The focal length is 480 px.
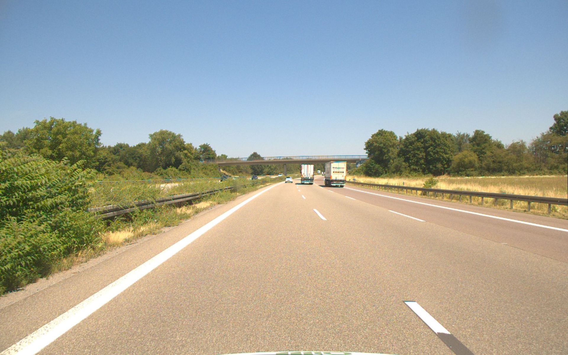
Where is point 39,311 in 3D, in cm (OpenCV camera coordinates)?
(-283, 148, 543)

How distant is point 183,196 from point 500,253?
603 inches

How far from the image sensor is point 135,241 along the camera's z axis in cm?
1169

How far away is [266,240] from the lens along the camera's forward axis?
11752mm

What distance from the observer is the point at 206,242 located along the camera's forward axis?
11196mm

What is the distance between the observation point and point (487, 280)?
24.4ft

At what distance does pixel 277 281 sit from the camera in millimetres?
7126

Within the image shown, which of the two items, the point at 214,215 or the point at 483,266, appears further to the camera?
the point at 214,215

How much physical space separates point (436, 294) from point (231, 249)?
503cm

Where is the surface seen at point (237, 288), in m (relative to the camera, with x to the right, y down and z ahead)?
(-0.72, 1.52, 6.68)

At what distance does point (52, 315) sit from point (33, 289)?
165 cm

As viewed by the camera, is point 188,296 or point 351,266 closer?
point 188,296

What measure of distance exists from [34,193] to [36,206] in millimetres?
450

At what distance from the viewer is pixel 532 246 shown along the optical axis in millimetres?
11389

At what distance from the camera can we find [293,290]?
6546 mm

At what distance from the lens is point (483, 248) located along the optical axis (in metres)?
10.9

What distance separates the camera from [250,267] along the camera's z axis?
816 cm

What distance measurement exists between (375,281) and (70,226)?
5612mm

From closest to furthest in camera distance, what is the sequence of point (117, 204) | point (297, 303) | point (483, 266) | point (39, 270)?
point (297, 303) → point (39, 270) → point (483, 266) → point (117, 204)

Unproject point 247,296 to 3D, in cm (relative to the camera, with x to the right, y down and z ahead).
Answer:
(-54, 151, 619)

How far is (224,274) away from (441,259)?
4.39 m

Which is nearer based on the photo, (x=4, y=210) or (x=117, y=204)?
(x=4, y=210)

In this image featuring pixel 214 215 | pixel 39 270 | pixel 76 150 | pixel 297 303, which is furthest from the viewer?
pixel 76 150
